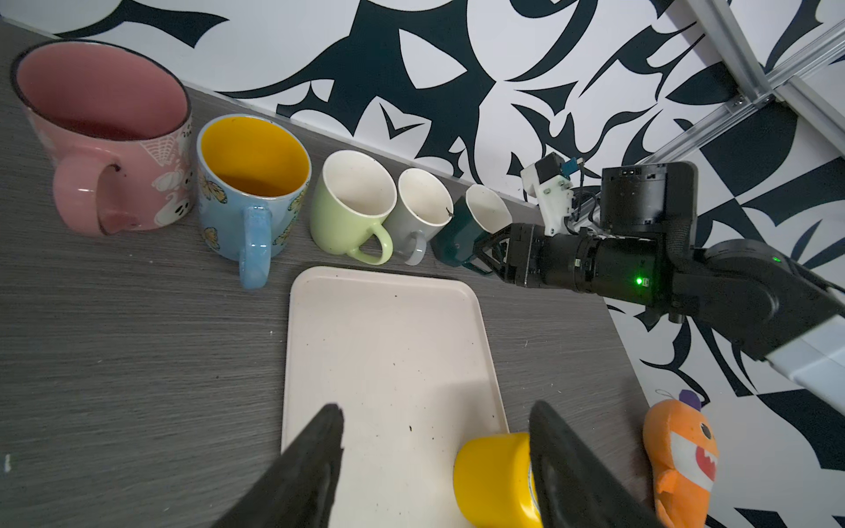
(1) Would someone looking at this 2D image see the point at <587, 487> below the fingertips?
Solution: Yes
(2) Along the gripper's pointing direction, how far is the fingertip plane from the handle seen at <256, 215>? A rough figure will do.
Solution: 164 mm
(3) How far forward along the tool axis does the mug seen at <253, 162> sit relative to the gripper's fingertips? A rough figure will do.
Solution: 238 mm
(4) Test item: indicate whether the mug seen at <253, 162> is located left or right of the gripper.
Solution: Left
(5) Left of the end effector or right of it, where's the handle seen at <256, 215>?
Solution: Left
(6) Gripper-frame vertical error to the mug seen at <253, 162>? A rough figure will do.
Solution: Up by 32 mm
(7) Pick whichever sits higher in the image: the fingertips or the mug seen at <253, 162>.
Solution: The mug seen at <253, 162>
